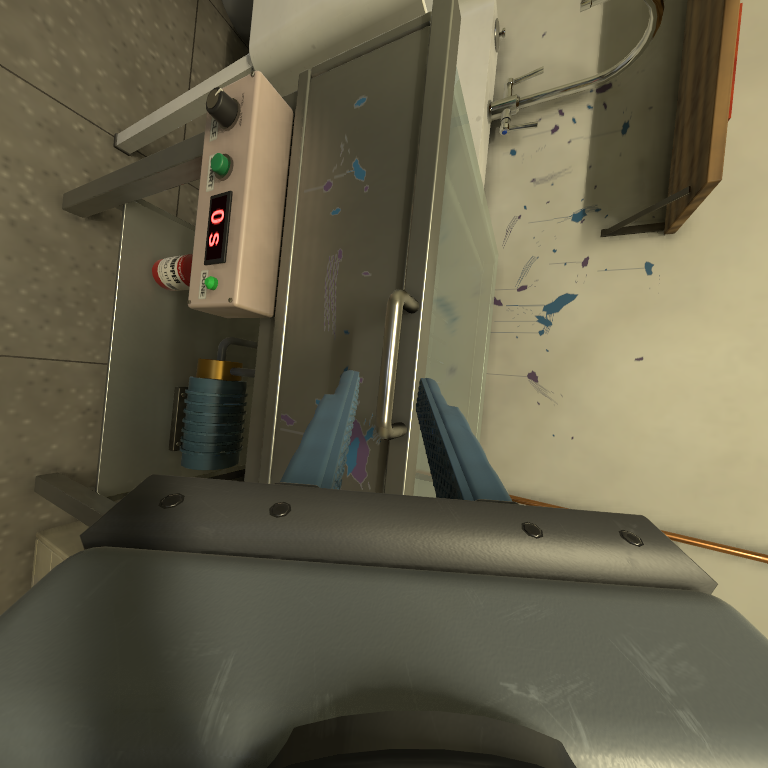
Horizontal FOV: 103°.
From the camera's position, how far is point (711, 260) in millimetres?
694

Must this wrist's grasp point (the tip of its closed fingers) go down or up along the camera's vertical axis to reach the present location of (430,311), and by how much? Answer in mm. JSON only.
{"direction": "up", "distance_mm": 79}

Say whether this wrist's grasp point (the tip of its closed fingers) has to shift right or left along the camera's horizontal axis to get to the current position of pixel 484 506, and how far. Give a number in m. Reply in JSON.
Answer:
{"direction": "right", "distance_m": 0.023}

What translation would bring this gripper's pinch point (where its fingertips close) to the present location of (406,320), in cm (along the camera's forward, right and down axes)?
(8.6, 1.9, -6.7)

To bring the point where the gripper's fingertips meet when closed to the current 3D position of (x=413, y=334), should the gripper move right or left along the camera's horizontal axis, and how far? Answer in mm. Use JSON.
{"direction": "right", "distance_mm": 26}

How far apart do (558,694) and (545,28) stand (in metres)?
1.423

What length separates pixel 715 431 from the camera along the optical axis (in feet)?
2.228

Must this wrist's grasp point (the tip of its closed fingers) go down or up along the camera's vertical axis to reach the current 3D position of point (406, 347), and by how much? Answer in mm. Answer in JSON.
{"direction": "up", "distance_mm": 40}

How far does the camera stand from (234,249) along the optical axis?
35.0 cm

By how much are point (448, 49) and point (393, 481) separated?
1.375 ft

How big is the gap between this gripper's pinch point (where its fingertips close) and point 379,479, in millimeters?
140

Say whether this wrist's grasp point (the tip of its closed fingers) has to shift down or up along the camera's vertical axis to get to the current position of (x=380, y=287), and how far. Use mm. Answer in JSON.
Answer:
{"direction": "up", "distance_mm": 107}

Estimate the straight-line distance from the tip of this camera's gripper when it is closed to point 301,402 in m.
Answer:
0.184

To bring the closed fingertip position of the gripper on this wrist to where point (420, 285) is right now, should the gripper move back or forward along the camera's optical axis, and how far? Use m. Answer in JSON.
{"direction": "forward", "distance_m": 0.082}

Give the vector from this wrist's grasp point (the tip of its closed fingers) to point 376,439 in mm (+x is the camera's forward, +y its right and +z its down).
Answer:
(107, -11, 53)

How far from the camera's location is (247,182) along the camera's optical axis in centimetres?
34.7

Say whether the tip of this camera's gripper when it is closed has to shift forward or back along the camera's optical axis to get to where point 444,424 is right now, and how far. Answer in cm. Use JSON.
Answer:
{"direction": "back", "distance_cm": 6.7}

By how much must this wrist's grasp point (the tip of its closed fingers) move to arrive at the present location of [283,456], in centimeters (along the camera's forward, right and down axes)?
(16.1, -12.6, 8.4)

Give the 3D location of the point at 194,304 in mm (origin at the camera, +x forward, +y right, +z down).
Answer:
(379, -239, -100)
